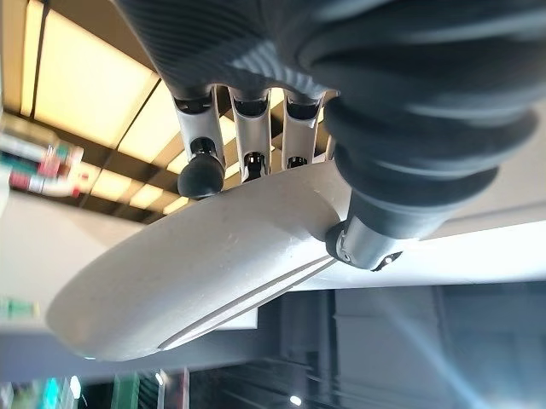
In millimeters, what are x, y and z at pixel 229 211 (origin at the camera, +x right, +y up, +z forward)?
(-22, 4, 119)

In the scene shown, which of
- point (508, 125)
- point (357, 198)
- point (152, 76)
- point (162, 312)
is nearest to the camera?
point (508, 125)

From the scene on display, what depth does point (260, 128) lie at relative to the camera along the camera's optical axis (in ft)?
0.477

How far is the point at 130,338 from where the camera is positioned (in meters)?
0.120

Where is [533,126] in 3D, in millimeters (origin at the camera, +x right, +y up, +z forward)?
(51, 19, 53)

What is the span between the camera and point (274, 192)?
0.123m

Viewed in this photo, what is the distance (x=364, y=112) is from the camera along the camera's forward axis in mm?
57

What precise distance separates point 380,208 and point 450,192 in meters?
0.016

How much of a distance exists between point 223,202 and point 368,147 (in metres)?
0.076

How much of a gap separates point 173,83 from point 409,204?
86mm

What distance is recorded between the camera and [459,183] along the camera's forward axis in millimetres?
62

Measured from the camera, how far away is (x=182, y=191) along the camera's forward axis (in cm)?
12.5

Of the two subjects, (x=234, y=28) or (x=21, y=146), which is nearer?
(x=234, y=28)

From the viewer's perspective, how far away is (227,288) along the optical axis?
0.120m

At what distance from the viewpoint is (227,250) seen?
0.116 m

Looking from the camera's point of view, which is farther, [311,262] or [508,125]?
[311,262]

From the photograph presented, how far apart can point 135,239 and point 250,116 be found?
0.082 metres
